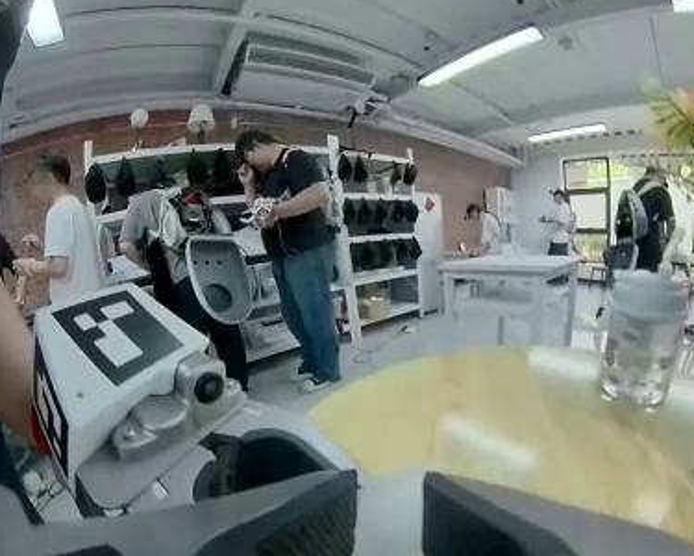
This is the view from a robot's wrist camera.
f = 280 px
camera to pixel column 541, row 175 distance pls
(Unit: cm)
470.3 cm.

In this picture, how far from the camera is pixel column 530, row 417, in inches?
9.2 in.

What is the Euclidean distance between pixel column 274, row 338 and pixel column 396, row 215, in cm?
184.6 cm.

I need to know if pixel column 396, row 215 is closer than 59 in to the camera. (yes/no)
No.

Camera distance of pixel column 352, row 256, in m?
2.973 m.

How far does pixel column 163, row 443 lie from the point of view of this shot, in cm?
11.4 cm.

